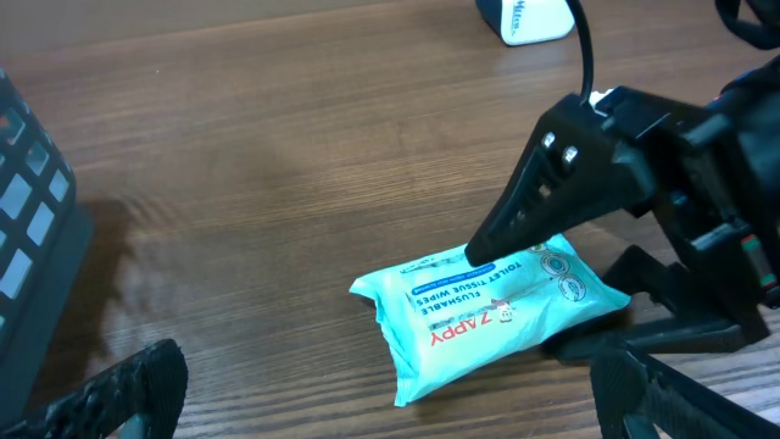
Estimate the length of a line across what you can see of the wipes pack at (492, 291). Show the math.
True size ≈ 11.5 cm
Endpoints: (387, 339), (576, 254)
Size in pixels = √((576 - 387)² + (339 - 254)²) = 207 px
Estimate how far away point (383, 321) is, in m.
0.213
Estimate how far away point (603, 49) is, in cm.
43.1
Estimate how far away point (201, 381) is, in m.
0.223
